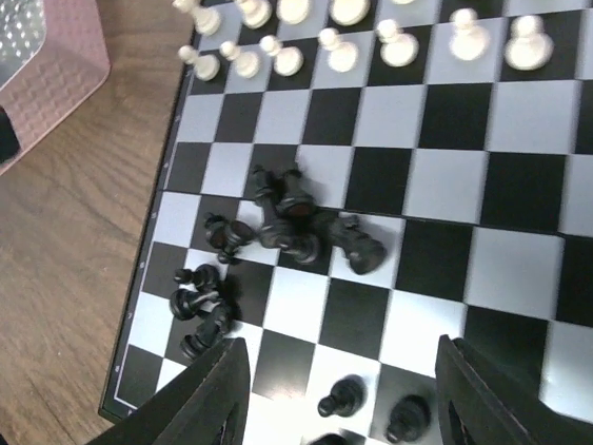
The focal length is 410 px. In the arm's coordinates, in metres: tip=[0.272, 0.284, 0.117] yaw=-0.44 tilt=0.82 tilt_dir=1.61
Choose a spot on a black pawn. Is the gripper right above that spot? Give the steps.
Black pawn: at (411, 414)
Spot straight below the gripper: (431, 347)
Gap right in the picture ≈ -0.007 m
Gap up in the picture ≈ -0.024 m
Picture right, in the arm's axes = (cos(yaw), sin(yaw)) = (cos(-0.44), sin(-0.44)) = (0.905, -0.426)
Picture up, in the arm's axes = (-sin(yaw), cos(yaw)) = (0.426, 0.905)
Move = gap right * picture right + gap up * picture up = -0.007 * (0.905, -0.426) + (-0.024) * (0.426, 0.905) = (-0.017, -0.019) m
Goal = tip + move = (0.272, 0.284) + (-0.017, -0.019) = (0.255, 0.265) m
Distance to move = sqrt((-0.017)^2 + (-0.019)^2) = 0.025 m
Lined up (within 0.02 m)? 0.025 >= 0.02, so no
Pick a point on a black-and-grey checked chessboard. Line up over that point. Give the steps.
Black-and-grey checked chessboard: at (513, 190)
Spot straight below the gripper: (431, 347)
Gap right in the picture ≈ 0.038 m
Gap up in the picture ≈ 0.062 m
Picture right, in the arm's axes = (cos(yaw), sin(yaw)) = (cos(-0.44), sin(-0.44)) = (0.905, -0.426)
Picture up, in the arm's axes = (-sin(yaw), cos(yaw)) = (0.426, 0.905)
Move = gap right * picture right + gap up * picture up = 0.038 * (0.905, -0.426) + 0.062 * (0.426, 0.905) = (0.061, 0.040) m
Goal = tip + move = (0.272, 0.284) + (0.061, 0.040) = (0.333, 0.324) m
Distance to move = sqrt(0.061^2 + 0.040^2) = 0.073 m
Already lined up (within 0.02 m)? 0.073 >= 0.02, so no
